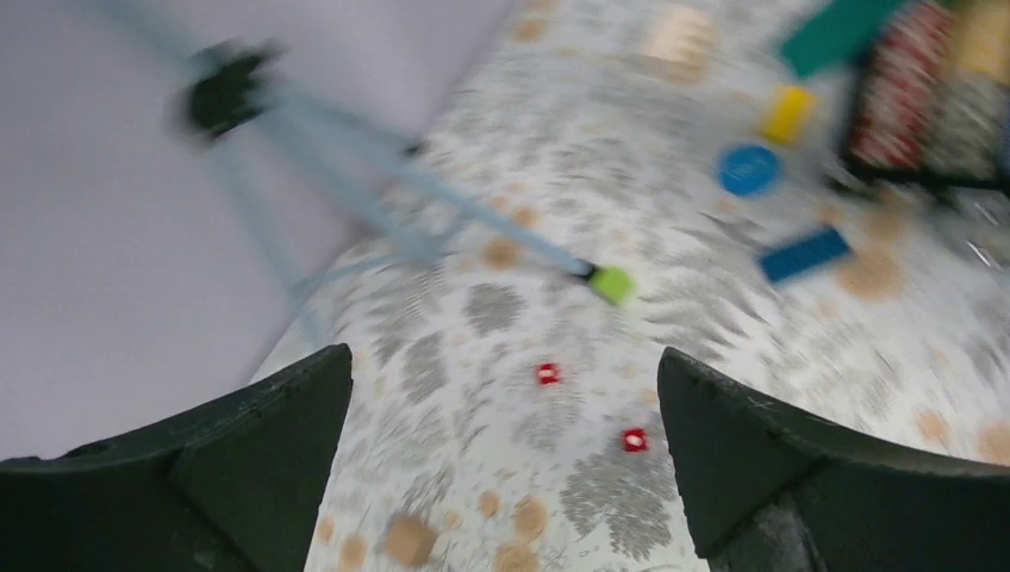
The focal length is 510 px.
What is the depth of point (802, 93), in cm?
45.3
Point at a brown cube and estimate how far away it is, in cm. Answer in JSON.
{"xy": [411, 539], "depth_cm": 42.7}
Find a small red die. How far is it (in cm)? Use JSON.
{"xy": [636, 441], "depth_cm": 39.9}
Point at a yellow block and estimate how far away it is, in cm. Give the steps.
Position in the image: (790, 112)
Edges: (774, 142), (801, 88)
Apparent size = √((801 − 774)² + (142 − 88)²) = 60 px
Actual size ≈ 5.5 cm
Distance from the camera = focal length × actual size ÷ apparent size = 510 × 5.5 ÷ 60 = 46.8 cm
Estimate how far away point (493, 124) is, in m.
0.588
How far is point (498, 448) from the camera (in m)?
0.458
